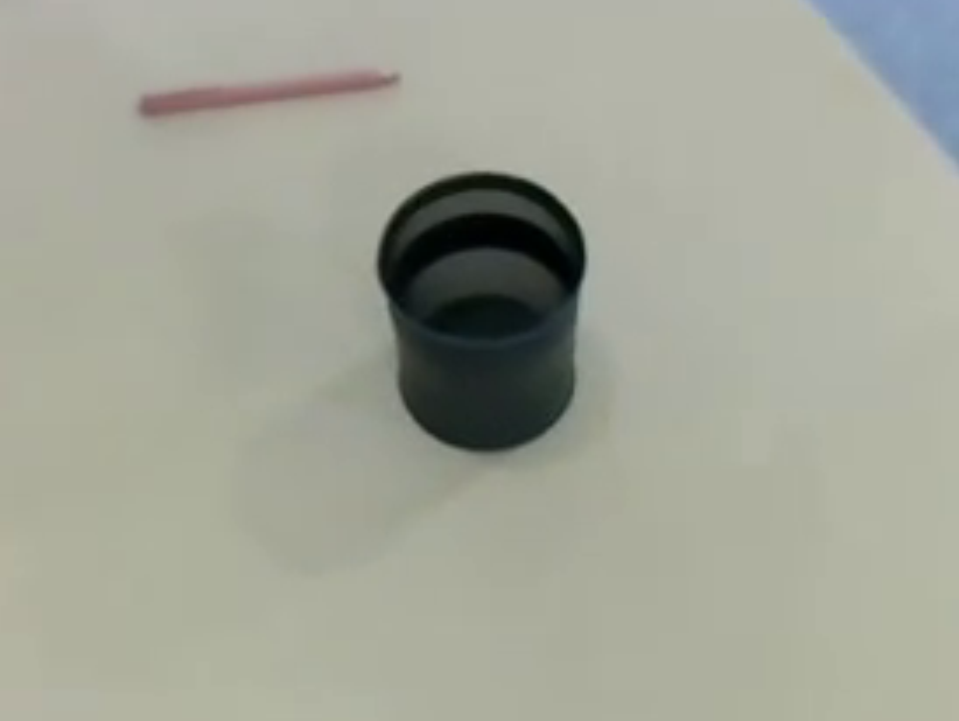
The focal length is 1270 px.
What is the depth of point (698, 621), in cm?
53.5
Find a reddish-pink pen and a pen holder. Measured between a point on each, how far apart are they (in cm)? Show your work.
Reddish-pink pen: pixel (180, 99), depth ≈ 66.1 cm
Pen holder: pixel (484, 253), depth ≈ 55.7 cm
Difference across the image ≈ 19.4 cm
Depth difference = 66.1 − 55.7 = 10.4 cm
Straight-line distance = √(difference across the image² + depth difference²) = √(19.4² + 10.4²) = 22.0 cm
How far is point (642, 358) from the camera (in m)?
0.58
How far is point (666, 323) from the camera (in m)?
0.59
